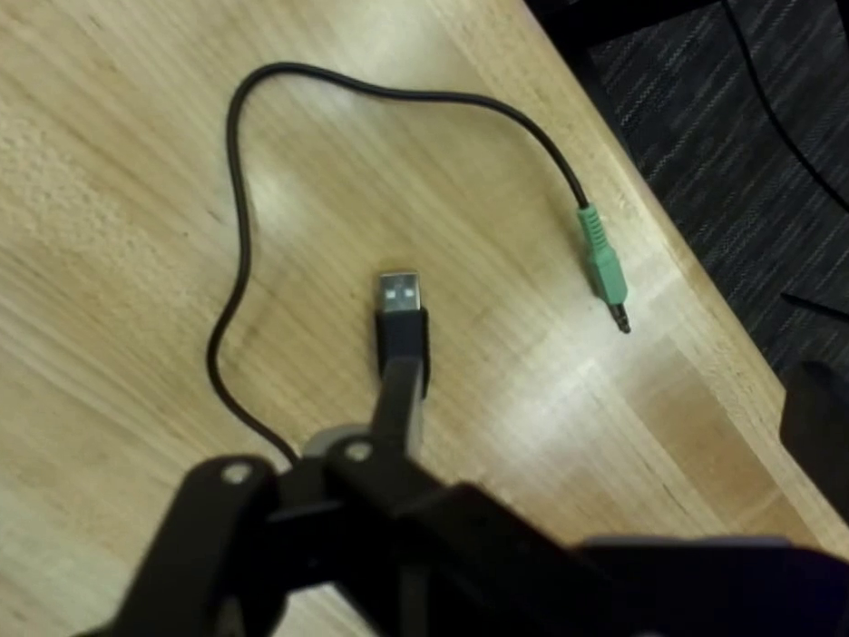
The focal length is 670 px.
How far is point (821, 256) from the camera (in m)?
1.431
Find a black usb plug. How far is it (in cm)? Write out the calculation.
Location: (403, 318)
Edges: (377, 336), (428, 333)
Size in pixels = sqrt((428 - 377)^2 + (336 - 333)^2) = 51 px
Real size ≈ 1.6 cm
Depth = focal length * real size / size in pixels = 670 * 1.6 / 51 = 21.0 cm
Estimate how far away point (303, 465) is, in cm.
11.7
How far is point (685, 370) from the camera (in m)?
0.243
